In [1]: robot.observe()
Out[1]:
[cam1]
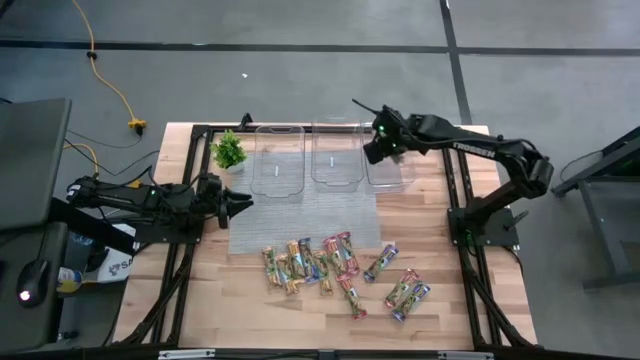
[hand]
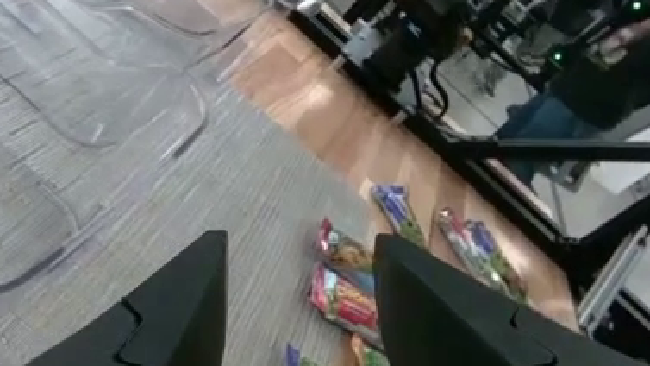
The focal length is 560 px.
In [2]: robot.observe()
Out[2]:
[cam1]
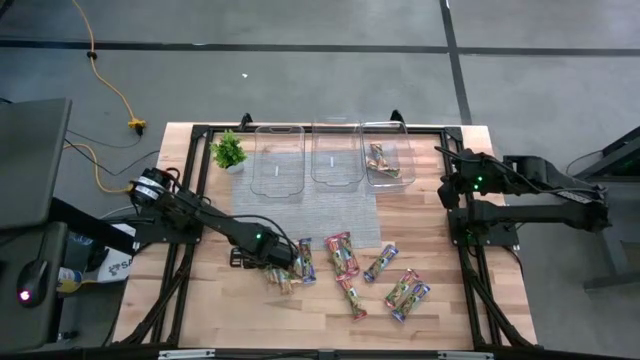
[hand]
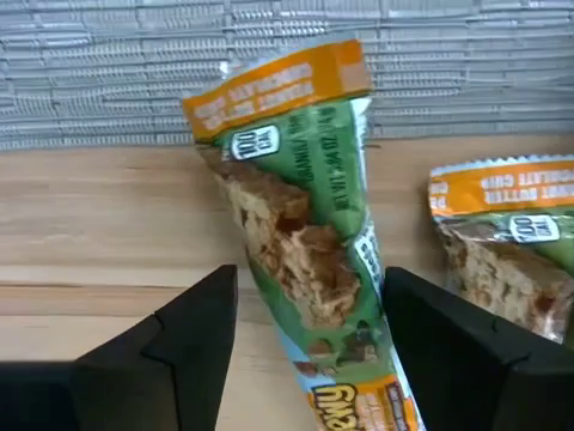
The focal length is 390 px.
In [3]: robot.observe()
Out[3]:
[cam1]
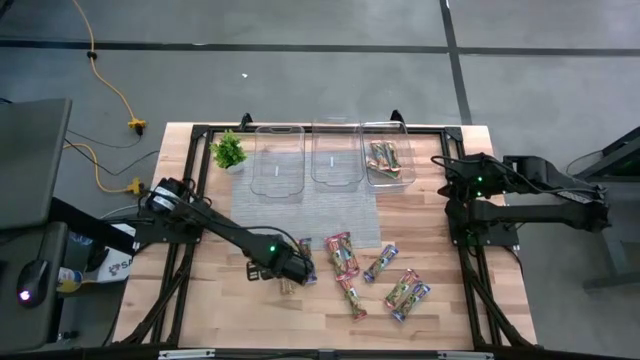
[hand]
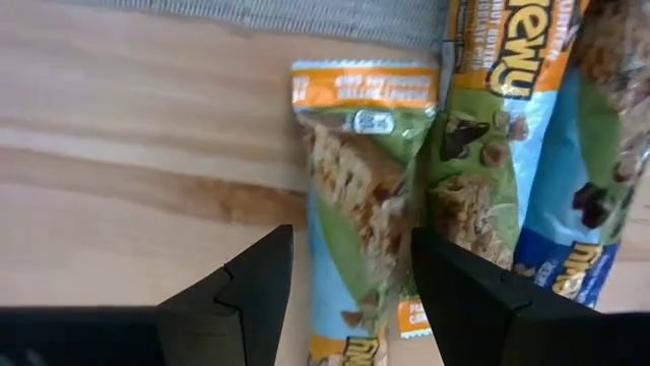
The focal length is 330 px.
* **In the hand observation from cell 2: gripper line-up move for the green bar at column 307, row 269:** 0.2 inches left / 0.5 inches up.
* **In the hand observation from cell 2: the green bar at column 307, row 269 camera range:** 3.5 inches.
